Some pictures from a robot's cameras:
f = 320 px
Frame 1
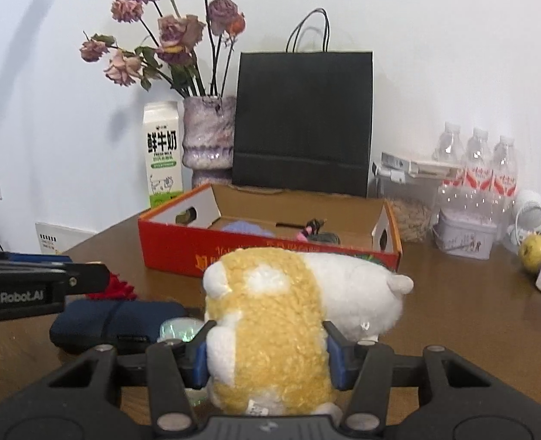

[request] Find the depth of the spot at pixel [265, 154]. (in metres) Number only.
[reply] 0.587
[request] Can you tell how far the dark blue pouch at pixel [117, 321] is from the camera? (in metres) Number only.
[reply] 0.258
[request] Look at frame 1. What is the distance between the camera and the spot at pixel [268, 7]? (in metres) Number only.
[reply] 0.594
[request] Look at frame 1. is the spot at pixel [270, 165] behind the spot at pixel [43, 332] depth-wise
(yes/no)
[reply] Yes
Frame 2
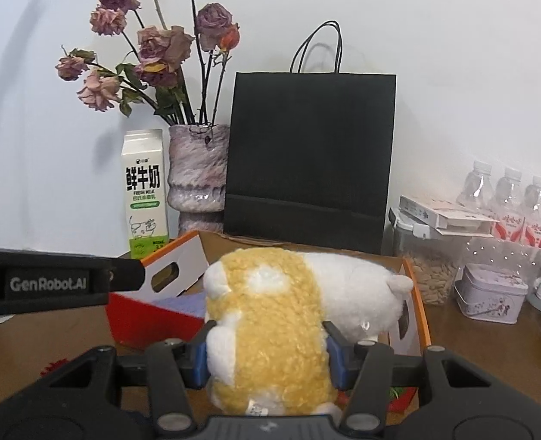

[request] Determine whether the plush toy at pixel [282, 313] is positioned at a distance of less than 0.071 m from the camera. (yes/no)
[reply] No
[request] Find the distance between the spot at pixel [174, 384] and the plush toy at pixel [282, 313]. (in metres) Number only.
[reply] 0.059
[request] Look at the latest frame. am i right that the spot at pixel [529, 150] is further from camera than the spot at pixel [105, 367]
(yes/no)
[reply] Yes
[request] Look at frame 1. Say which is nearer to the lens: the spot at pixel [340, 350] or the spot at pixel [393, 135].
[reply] spot at pixel [340, 350]
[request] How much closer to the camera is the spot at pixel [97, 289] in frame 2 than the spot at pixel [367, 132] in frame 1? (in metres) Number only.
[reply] 0.398
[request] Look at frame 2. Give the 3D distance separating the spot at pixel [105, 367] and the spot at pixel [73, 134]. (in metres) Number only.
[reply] 0.895
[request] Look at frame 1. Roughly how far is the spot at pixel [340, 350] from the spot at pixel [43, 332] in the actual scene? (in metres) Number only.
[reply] 0.328
